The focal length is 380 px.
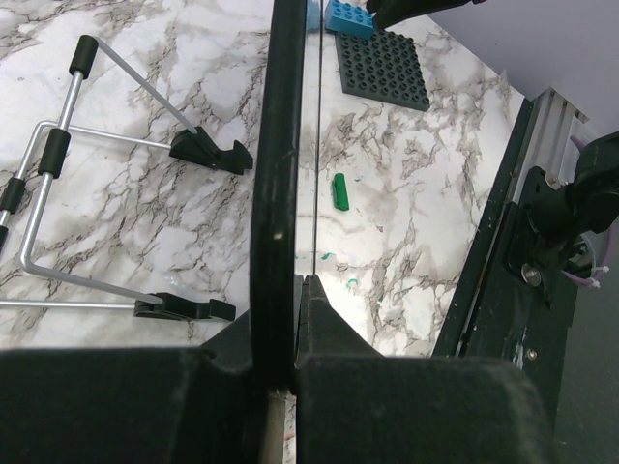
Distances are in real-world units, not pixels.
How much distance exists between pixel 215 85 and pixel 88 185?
0.553ft

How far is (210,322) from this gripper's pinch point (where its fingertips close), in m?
0.18

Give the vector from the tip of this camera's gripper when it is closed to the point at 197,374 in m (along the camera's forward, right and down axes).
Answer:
(-0.112, -0.005, -0.005)

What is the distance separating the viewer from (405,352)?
1.200 feet

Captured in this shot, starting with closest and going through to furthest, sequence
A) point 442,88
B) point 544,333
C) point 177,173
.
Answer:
point 177,173 < point 544,333 < point 442,88

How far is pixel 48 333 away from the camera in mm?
265

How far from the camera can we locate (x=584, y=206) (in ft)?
1.36

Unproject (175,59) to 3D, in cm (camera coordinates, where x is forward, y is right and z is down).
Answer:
(39.4, -14.3, -18.6)

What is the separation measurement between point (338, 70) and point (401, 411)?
1.663ft

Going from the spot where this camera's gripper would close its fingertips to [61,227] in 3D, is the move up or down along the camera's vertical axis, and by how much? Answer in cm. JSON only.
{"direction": "up", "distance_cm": 2.6}

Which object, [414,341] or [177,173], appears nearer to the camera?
[177,173]

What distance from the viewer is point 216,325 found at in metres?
0.31

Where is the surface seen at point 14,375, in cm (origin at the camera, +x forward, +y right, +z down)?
(3.3, -2.6, 1.2)

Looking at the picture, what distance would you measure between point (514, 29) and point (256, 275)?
739mm

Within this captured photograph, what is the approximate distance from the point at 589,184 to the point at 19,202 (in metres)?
0.54

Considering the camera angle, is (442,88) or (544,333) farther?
(442,88)

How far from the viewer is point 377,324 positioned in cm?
36.6

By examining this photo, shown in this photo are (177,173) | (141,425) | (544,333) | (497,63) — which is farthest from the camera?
(497,63)

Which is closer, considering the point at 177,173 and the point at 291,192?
the point at 291,192

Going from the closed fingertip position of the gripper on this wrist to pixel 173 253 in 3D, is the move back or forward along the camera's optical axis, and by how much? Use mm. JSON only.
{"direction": "forward", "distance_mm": 169}

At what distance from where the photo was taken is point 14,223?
0.925 feet

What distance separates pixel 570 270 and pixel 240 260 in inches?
17.39

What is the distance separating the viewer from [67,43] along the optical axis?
35.5 cm

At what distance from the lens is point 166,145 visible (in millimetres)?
348

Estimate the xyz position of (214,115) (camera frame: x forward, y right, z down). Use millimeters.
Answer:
(386, -100, -124)

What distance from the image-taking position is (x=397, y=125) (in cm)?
48.6

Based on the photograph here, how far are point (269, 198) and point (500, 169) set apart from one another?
1.802 ft
